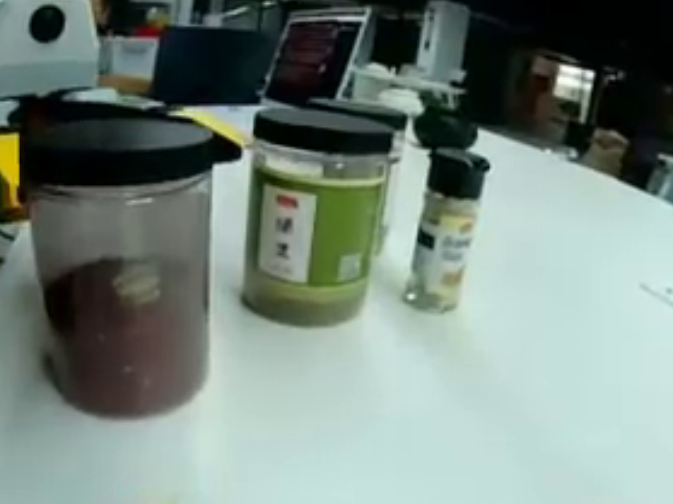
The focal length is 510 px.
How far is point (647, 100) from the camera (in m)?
4.571
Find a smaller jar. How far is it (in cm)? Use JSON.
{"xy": [317, 160], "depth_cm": 26.8}
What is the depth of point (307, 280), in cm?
29.4
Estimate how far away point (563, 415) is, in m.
0.261
